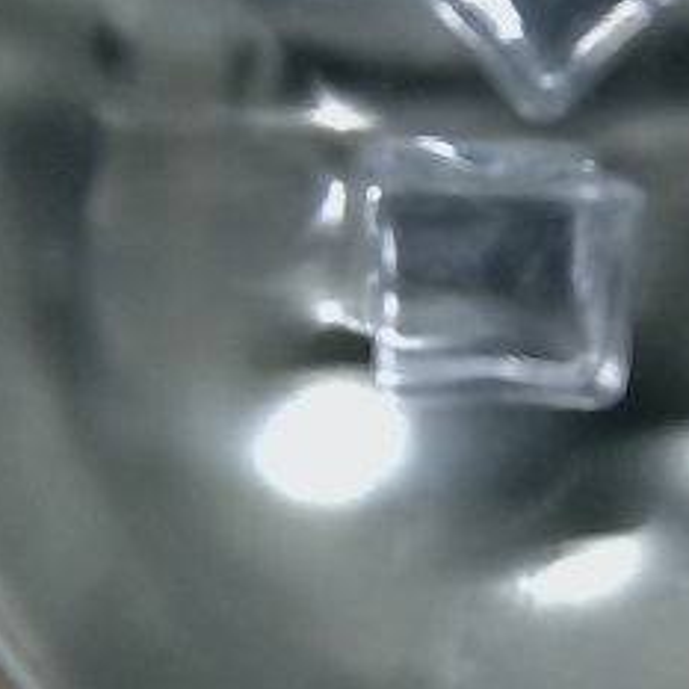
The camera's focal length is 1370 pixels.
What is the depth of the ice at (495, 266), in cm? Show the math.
Physical size ≈ 2.4 cm
Opposite edges: (492, 396), (499, 142)
Size in the image = √((499 - 492)² + (396 - 142)²) = 254 px
Distance from the camera = focal length × physical size / size in the image = 1370 × 2.4 / 254 = 12.9 cm
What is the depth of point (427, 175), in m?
0.12
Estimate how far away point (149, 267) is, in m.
0.13
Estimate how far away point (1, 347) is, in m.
0.12
